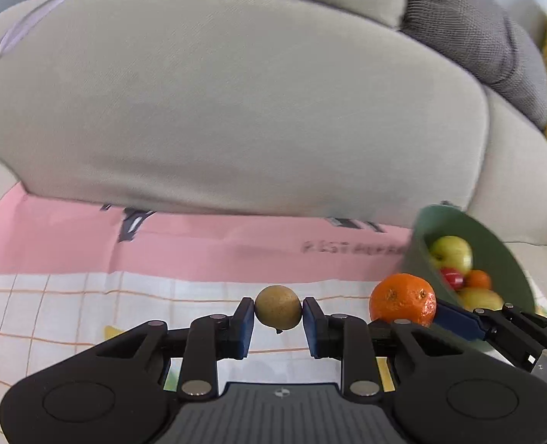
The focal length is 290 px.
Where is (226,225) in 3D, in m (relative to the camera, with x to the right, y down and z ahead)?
(-0.054, 0.004, 0.327)

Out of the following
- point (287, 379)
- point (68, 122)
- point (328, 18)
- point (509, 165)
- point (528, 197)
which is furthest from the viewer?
point (528, 197)

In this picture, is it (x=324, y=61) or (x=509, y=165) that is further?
(x=509, y=165)

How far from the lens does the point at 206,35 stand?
0.273 metres

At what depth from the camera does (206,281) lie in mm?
260

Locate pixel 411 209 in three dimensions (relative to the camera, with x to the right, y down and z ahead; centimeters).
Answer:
(21.9, -2.2, 41.9)

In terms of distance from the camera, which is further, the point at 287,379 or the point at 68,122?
the point at 68,122

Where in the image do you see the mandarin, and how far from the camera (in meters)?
[402, 300], 0.148 meters

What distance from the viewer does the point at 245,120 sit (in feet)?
1.040

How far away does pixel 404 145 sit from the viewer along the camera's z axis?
0.370 meters

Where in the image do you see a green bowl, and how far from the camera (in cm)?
(510, 257), 28.7 cm

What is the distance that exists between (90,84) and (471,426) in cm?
39.8

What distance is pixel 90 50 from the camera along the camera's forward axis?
0.799 feet

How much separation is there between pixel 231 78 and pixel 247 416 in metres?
0.323

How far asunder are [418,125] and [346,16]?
190 mm

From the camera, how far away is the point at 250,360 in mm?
212

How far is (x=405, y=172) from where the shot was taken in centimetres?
38.6

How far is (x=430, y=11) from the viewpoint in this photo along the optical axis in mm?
335

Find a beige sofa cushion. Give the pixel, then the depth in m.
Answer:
(241, 115), 0.314 m

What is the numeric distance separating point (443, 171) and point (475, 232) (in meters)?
0.126

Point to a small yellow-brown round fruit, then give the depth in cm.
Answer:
[278, 307], 13.8 cm
